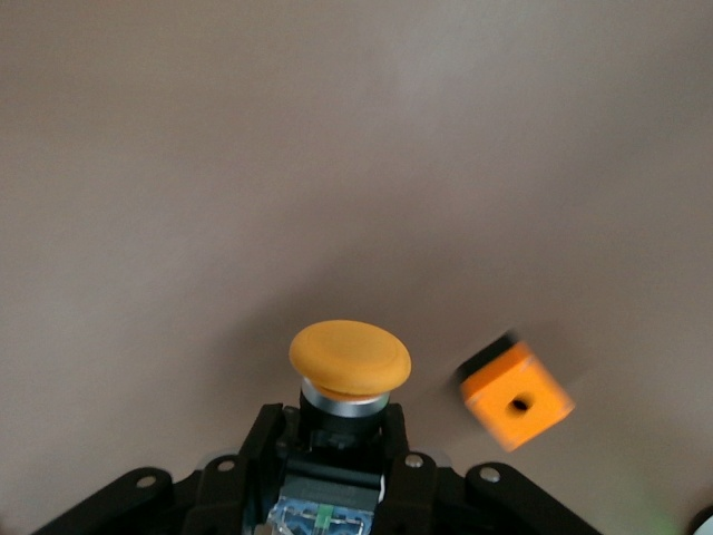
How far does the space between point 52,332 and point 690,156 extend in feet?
2.289

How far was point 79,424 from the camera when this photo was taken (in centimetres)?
52.9

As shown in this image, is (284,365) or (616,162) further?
(284,365)

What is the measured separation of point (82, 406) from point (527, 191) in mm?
567

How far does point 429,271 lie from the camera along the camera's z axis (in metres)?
0.451

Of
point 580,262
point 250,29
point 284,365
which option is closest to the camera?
point 250,29

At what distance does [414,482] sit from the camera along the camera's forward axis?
0.351ft

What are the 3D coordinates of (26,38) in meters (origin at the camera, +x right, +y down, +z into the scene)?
(-0.314, -0.218, 0.404)

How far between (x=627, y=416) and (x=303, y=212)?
0.433 metres

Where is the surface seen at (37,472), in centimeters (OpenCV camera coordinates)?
(-41.7, 26.3, 55.4)

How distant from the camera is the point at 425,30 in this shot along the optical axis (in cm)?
38.5

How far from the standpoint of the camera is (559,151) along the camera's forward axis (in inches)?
16.13

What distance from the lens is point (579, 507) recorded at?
1.744 ft

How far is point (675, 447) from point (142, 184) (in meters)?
0.665

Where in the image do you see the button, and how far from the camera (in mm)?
(349, 359), 131 mm

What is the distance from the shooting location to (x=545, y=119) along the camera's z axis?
402 mm

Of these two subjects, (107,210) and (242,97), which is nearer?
(242,97)

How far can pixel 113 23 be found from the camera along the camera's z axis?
0.396m
